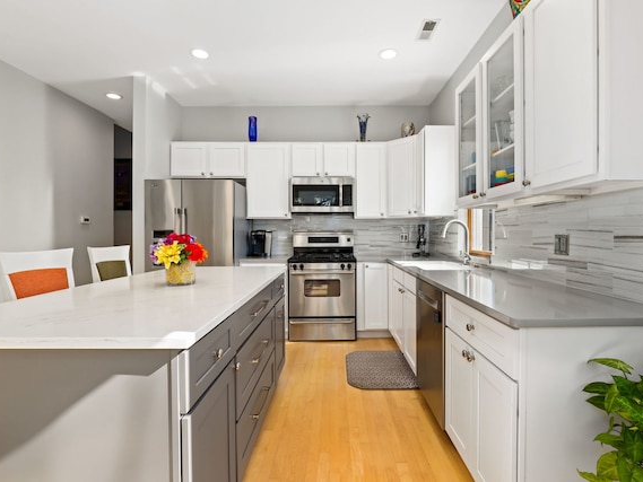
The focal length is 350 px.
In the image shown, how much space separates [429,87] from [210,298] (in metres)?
3.46

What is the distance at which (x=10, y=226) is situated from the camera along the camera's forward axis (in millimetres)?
3493

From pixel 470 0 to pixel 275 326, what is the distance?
2.62 metres

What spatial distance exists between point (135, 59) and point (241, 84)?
1.01m

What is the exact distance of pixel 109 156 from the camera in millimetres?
5035

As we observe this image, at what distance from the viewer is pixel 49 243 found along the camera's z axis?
3.95 meters

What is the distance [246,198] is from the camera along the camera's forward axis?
415cm

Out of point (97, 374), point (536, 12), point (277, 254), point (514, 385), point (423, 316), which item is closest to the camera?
point (97, 374)

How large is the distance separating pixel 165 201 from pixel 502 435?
3504mm

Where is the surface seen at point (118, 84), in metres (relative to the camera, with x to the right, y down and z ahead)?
(-2.20, -1.70, 3.85)

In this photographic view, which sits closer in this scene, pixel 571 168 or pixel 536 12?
pixel 571 168

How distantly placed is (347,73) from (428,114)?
1.38 metres

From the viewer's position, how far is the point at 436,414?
201cm

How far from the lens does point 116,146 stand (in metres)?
5.62

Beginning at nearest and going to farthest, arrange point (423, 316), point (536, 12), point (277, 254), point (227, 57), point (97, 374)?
point (97, 374) → point (536, 12) → point (423, 316) → point (227, 57) → point (277, 254)

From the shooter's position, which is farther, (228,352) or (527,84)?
(527,84)

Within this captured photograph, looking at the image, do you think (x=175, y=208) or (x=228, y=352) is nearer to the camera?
(x=228, y=352)

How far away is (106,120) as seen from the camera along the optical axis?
496cm

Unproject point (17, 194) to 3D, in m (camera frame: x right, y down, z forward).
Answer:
(-3.00, -0.46, 3.55)

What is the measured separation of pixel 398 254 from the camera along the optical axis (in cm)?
440

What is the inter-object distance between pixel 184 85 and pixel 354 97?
6.24ft

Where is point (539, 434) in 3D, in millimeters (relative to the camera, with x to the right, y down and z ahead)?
(719, 637, 1130)

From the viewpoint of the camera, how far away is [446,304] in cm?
183
